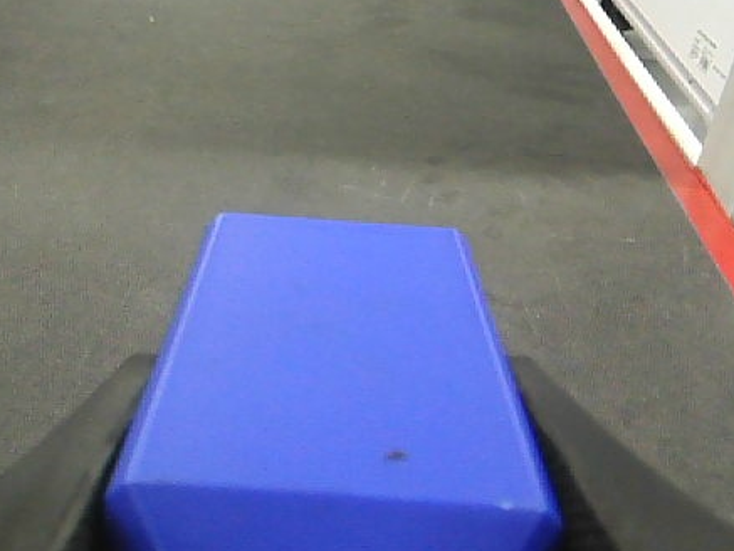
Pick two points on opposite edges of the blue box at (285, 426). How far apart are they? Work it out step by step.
Physical size: about 4.5 cm
Edges: (131, 426), (531, 426)
Apparent size = 531 - 131 = 400 px
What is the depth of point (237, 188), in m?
0.588
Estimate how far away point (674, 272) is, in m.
0.539
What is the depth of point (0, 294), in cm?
47.3
